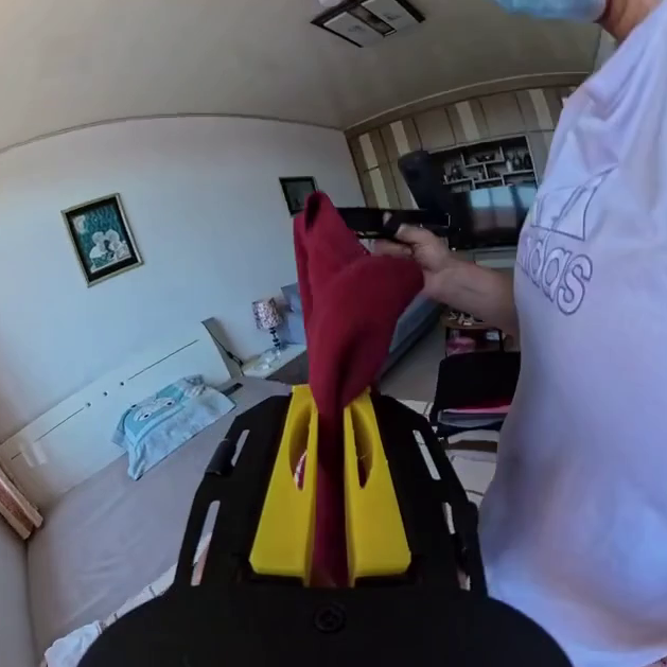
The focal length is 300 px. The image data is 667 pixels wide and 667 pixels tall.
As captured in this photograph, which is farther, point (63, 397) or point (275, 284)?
point (275, 284)

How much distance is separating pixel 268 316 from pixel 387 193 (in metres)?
2.925

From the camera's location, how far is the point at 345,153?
423.4cm

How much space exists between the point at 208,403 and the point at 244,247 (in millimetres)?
1639

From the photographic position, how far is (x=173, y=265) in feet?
7.500

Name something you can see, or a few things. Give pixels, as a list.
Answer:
- dark red knitted garment (346, 306)

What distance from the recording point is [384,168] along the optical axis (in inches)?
165.64

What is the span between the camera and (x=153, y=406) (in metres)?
1.838

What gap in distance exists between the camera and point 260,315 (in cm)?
276.7

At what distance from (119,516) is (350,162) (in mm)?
5045

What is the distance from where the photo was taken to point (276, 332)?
292.8cm

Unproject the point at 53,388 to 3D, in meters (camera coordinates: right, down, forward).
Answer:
(-1.986, 0.289, 1.492)

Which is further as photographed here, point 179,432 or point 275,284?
point 275,284

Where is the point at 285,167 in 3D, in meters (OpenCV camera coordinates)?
(-0.539, -2.032, 3.318)

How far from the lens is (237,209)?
9.174 ft

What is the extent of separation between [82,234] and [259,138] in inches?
87.76

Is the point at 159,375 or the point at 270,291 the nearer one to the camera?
the point at 159,375

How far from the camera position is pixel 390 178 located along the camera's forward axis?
4.223m
